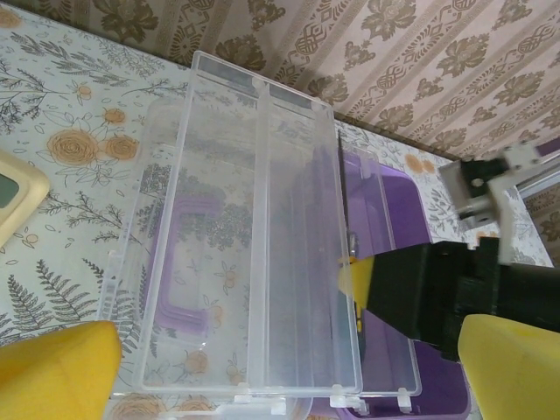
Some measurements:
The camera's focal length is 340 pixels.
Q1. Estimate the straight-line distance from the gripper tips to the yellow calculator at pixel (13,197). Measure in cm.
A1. 25.7 centimetres.

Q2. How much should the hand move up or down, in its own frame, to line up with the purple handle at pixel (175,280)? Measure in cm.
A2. Down 11.4 centimetres.

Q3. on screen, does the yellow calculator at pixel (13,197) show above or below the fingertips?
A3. Above.

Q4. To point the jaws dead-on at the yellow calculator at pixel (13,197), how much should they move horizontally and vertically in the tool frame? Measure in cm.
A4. Left 20.1 centimetres; down 2.8 centimetres.

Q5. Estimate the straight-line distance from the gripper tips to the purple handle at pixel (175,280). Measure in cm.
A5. 22.9 centimetres.

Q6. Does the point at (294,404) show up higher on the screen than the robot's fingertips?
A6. No.

